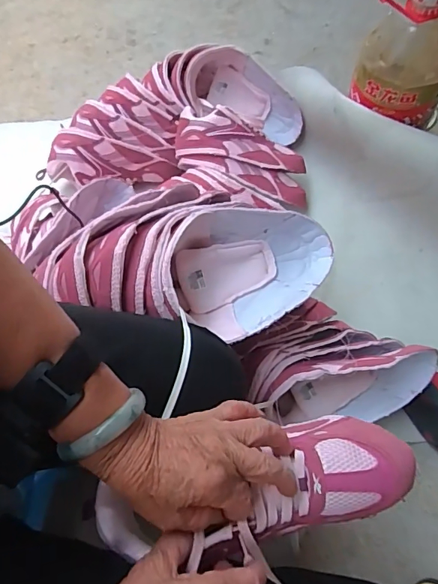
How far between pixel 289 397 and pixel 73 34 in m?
1.099

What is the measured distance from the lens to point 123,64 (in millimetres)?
1128

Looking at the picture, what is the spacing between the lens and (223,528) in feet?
1.096

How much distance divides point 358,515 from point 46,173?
78.5 centimetres

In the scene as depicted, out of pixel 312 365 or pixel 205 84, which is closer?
pixel 312 365

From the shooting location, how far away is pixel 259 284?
58.2 cm

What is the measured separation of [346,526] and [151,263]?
475 millimetres

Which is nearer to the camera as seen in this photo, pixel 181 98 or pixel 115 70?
pixel 181 98

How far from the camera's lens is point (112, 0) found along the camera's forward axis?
1.230 metres

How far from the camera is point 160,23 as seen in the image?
1203 millimetres

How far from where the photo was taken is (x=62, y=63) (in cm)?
112.6

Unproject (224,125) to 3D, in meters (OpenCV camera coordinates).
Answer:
(0.010, -0.301, 0.802)

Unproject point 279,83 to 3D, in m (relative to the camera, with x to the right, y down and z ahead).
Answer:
(0.118, -0.406, 0.862)

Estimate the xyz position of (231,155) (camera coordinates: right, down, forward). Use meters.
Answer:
(0.022, -0.245, 0.795)

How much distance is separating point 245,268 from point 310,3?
1.020 metres

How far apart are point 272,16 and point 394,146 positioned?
672 millimetres

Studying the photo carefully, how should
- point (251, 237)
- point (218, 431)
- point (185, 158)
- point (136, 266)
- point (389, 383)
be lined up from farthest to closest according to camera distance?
1. point (185, 158)
2. point (389, 383)
3. point (251, 237)
4. point (136, 266)
5. point (218, 431)

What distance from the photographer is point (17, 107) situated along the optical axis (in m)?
1.054

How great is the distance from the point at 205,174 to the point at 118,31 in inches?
26.32

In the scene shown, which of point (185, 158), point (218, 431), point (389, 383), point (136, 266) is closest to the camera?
point (218, 431)

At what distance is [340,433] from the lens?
1.230 ft

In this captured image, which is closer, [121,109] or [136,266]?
[136,266]

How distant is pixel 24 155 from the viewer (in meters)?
1.048
